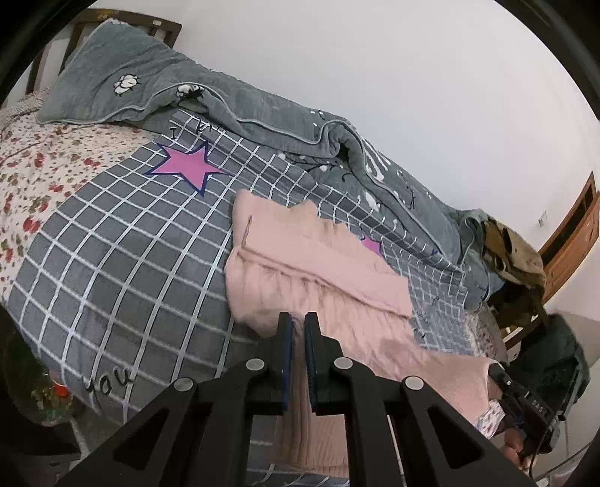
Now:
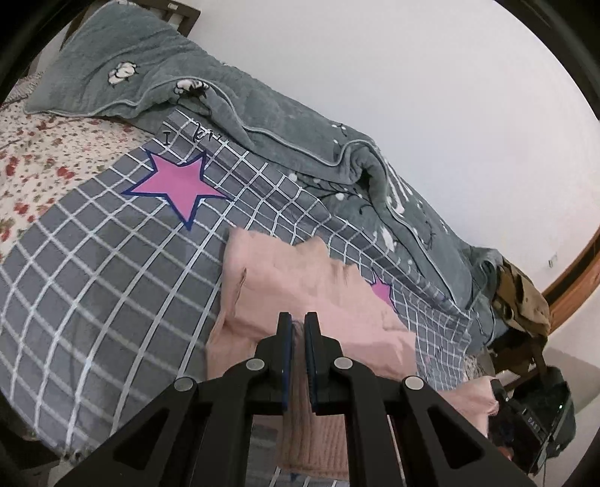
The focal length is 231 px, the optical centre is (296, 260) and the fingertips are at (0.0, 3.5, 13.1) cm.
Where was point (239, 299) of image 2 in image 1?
[248, 235]
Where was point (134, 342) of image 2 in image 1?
[166, 267]
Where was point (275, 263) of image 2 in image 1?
[274, 216]
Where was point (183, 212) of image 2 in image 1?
[196, 184]
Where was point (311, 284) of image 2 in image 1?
[306, 233]
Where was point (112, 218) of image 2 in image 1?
[139, 190]
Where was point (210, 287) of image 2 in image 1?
[224, 233]
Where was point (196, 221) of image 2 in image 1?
[207, 190]
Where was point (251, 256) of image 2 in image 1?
[254, 210]
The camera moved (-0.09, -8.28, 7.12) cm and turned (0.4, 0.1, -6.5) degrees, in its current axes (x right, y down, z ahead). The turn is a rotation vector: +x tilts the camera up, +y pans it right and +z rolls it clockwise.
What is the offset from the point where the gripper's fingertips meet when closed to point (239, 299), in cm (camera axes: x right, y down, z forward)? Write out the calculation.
Match in image 1: (248, 235)
Lens distortion: small
Corrected for the turn = (248, 235) rotated by (-0.4, -0.1, 6.5) degrees = (251, 231)
Parallax in y = 231 − 299 = -68 px
Pixels from centre = 231 − 260 = -29 px
Depth = (focal length × move down − pixels from centre × move ahead) / parallax = (231 × (-8.28) − (-29) × 7.12) / (-68) = (-1912.68 − (-206.48)) / (-68) = -1706.2 / (-68) = 25.1 cm
Right of the camera ≈ -6.4 cm
Down from the camera ≈ 4.4 cm
From the fingertips = (right, down, depth) − fingertips = (-6.4, 4.4, 25.1) − (0.0, 3.5, 13.1) = (-6.4, 0.9, 12.0) cm
Between the fingers? no
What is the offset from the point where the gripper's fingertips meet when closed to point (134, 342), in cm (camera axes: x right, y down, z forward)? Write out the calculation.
Match in image 1: (166, 267)
Lens distortion: too large to triangulate
Depth ≈ 16.6 cm
Right of the camera ≈ -15.1 cm
Down from the camera ≈ 7.7 cm
From the fingertips = (right, down, depth) − fingertips = (-15.1, 7.7, 16.6) − (0.0, 3.5, 13.1) = (-15.1, 4.2, 3.5) cm
Between the fingers? no
